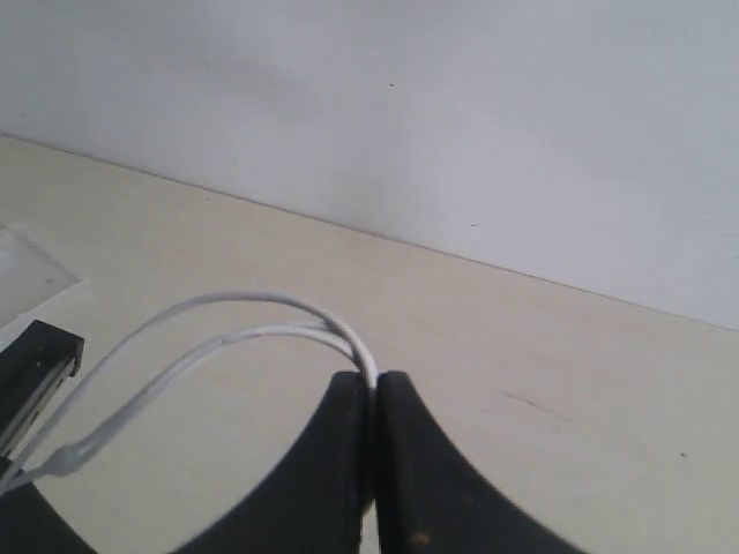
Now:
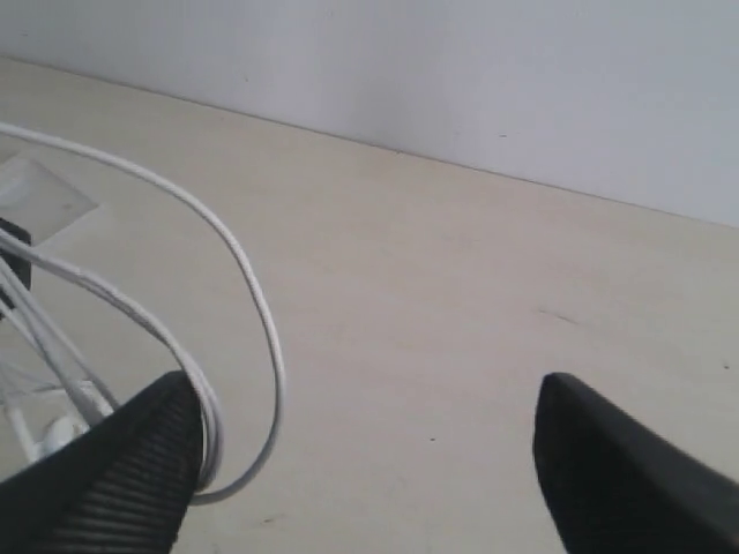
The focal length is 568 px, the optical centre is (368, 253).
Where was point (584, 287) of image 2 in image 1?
[551, 372]
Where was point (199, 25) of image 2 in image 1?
[192, 115]
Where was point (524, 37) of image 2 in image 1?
[492, 140]
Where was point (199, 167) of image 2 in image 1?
[183, 245]
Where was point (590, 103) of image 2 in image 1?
[552, 199]
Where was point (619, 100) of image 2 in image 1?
[578, 199]
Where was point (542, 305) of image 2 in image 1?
[511, 388]
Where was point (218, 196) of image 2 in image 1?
[201, 274]
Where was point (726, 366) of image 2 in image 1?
[686, 452]
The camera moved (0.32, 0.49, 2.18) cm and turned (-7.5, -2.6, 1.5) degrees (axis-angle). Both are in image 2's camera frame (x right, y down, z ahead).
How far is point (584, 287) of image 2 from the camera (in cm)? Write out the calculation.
In image 1: (551, 372)
Lens distortion: small
Corrected for the turn = (551, 372) rotated by (7.5, 2.6, -1.5) degrees = (578, 292)
Disparity in x = 578 − 584 = -6 px, too small to triangulate
Depth ≈ 46.9 cm
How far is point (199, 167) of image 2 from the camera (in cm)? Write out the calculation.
In image 1: (183, 245)
Lens distortion: small
Corrected for the turn = (183, 245) rotated by (7.5, 2.6, -1.5) degrees = (208, 175)
Disparity in x = 208 − 199 = 9 px, too small to triangulate
Depth ≈ 55.2 cm
